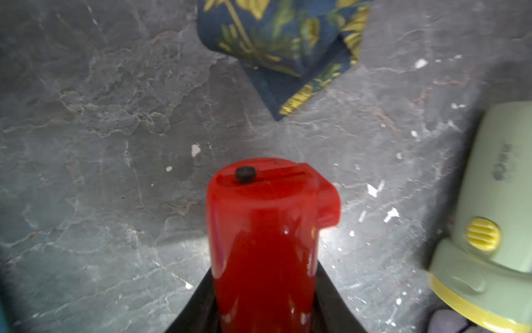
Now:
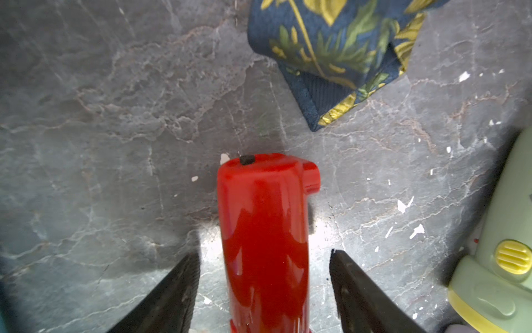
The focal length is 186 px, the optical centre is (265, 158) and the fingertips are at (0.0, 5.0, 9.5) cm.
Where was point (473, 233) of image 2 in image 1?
[450, 216]
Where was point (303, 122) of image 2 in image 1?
[267, 113]
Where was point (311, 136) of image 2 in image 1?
[276, 125]
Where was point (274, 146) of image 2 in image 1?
[241, 136]
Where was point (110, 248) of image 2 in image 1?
[94, 235]
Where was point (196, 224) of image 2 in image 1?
[173, 212]
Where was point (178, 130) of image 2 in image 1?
[150, 124]
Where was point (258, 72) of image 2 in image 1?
[221, 69]
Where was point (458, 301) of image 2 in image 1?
[436, 283]
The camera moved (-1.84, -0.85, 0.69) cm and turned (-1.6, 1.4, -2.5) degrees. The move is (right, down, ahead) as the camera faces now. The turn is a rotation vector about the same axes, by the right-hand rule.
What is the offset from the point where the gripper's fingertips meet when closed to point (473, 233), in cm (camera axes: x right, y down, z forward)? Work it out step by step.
In image 1: (450, 216)
Lens distortion: small
Corrected for the turn = (450, 216) rotated by (1.6, -1.4, 2.5) degrees = (437, 217)
Disparity in x = 437 − 473 = -36 px
Pixels from centre = 437 − 265 = 172 px
Depth = (focal length × move right − pixels from centre × move ahead) ÷ disparity = (186 × (-1.84) − 172 × 0.69) ÷ (-36) = (-342.24 − 118.68) ÷ (-36) = -460.92 ÷ (-36) = 12.8 cm
Right of the camera ≈ 14.3 cm
Down from the camera ≈ 4.8 cm
Offset = (right, down, depth) − fingertips = (14.3, 4.8, 12.8) − (0.0, 5.0, 9.5) = (14.3, -0.2, 3.3) cm
Between the fingers? no
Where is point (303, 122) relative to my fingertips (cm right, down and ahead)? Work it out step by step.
In image 1: (267, 113)
Lens distortion: small
Corrected for the turn = (267, 113) rotated by (1.6, -1.4, 2.5) degrees = (265, 108)
Disparity in x = 265 − 303 = -38 px
Pixels from centre = 265 − 265 = 0 px
Depth = (focal length × move right − pixels from centre × move ahead) ÷ disparity = (186 × (-1.84) − 0 × 0.69) ÷ (-38) = (-342.24 − 0) ÷ (-38) = -342.24 ÷ (-38) = 9.0 cm
Right of the camera = (x − centre x) × depth ÷ focal length = (303 − 265) × 9.0 ÷ 186 = 1.8 cm
Down from the camera = (y − centre y) × depth ÷ focal length = (122 − 158) × 9.0 ÷ 186 = -1.7 cm
Offset = (right, down, depth) − fingertips = (1.8, -1.7, 9.0) − (0.0, 5.0, 9.5) = (1.8, -6.7, -0.5) cm
Between the fingers? no
